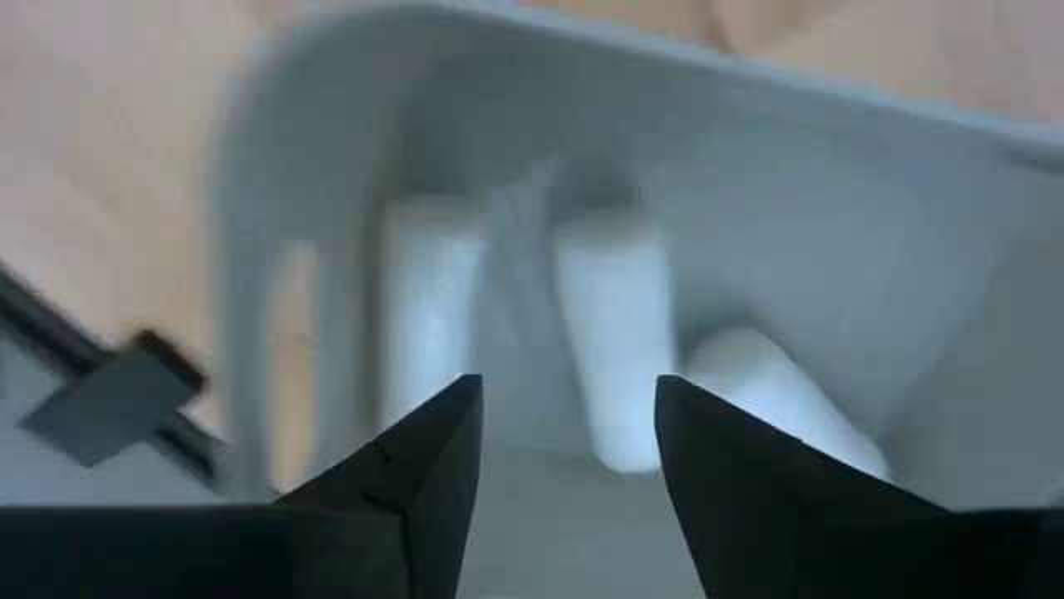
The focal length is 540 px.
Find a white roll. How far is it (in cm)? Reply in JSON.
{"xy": [610, 263], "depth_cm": 14.7}
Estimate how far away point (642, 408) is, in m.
0.16
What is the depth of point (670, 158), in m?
0.14
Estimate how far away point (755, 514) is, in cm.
7.1
